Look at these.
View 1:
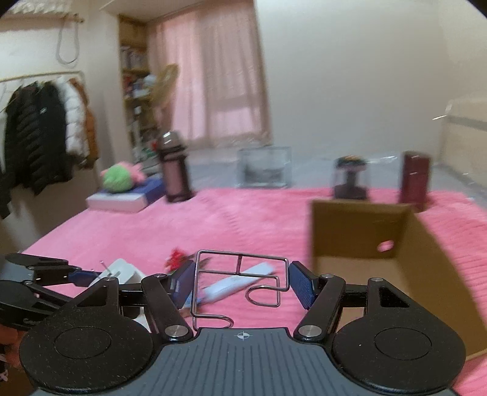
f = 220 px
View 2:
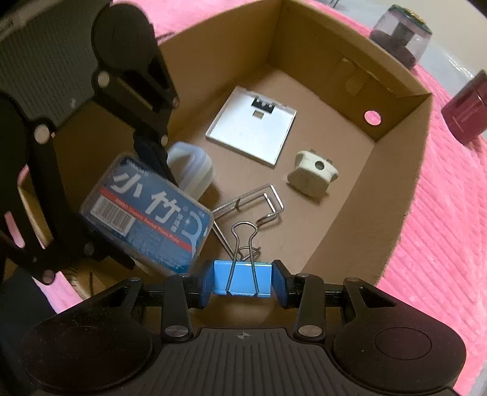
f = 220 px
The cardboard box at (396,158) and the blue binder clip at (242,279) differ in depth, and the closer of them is the blue binder clip.
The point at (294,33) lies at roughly 219 mm from the camera.
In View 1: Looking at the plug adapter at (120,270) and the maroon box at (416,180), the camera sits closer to the plug adapter.
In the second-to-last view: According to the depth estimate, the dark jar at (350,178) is 641 mm from the camera.
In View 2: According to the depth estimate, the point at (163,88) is 122 mm from the camera.
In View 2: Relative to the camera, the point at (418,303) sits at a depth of 225 mm.
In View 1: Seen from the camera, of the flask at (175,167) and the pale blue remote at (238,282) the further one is the flask.
